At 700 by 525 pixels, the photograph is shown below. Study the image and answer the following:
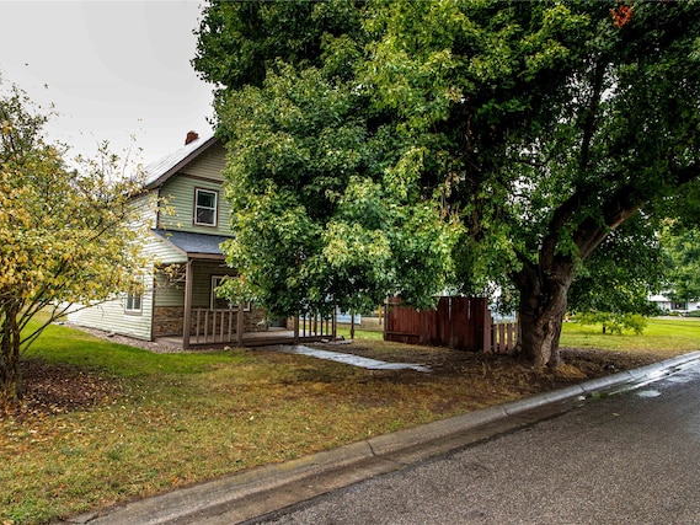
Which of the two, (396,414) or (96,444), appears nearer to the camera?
(96,444)

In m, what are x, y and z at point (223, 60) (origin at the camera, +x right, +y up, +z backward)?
(-2.97, 4.74, -10.41)

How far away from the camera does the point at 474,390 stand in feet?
25.8

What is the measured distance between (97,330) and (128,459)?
14414 mm

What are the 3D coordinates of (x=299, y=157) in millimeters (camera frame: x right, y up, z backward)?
(-716, 1491, -6305)

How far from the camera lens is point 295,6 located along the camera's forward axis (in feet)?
28.3

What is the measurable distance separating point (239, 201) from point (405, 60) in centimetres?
325

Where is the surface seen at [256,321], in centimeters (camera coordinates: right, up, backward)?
(-337, -214, -1600)

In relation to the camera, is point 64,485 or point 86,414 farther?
point 86,414

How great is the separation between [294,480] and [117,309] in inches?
557

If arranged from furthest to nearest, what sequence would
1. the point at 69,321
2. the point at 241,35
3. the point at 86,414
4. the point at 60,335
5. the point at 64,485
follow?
the point at 69,321
the point at 60,335
the point at 241,35
the point at 86,414
the point at 64,485

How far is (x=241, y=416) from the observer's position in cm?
585

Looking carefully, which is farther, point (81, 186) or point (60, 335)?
point (60, 335)

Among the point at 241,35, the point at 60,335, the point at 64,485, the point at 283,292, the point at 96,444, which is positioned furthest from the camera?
the point at 60,335

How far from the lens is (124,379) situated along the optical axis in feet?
25.5

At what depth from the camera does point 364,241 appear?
221 inches

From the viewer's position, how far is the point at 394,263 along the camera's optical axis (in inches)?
234

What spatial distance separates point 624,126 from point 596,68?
1184 millimetres

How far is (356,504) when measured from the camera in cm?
373

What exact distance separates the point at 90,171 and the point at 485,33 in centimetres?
640

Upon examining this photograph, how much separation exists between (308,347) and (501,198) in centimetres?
787

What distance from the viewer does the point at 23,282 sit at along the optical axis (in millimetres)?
4928

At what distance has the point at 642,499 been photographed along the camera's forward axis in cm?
383
